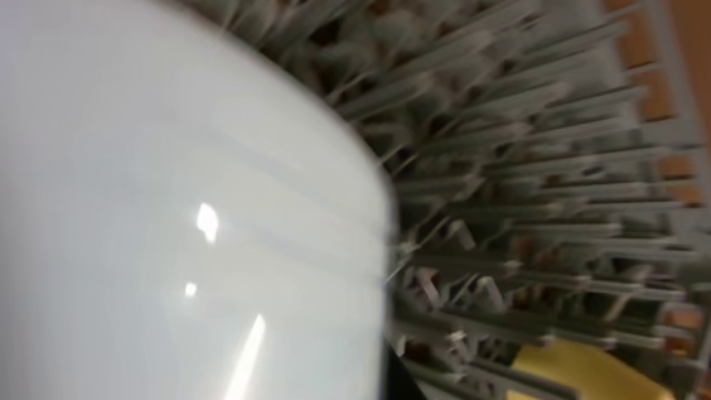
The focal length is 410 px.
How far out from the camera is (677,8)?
32.9cm

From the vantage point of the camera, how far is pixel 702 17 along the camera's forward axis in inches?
12.79

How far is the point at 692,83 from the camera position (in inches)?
13.77

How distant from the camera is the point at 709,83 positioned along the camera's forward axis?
34.4cm

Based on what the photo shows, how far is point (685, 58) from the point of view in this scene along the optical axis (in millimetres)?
343
